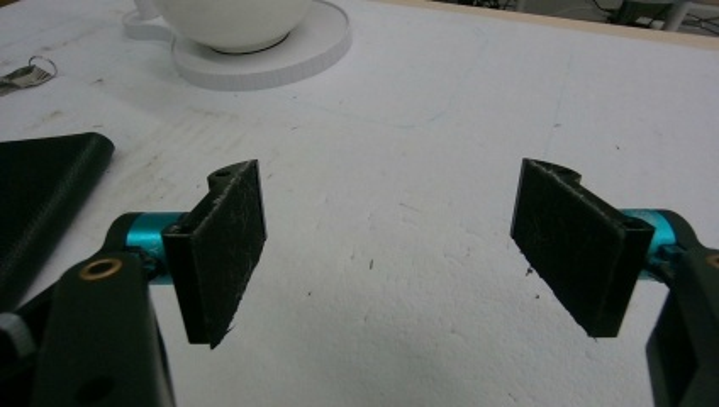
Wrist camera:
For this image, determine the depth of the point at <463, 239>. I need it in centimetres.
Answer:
18.4 centimetres
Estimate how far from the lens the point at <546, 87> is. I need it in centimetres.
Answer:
27.3 centimetres
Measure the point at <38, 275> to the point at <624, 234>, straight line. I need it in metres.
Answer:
0.248 metres
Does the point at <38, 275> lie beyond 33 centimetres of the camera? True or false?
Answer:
False
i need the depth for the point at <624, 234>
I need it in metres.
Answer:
0.072 metres
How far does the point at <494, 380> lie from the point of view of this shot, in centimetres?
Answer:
13.9 centimetres
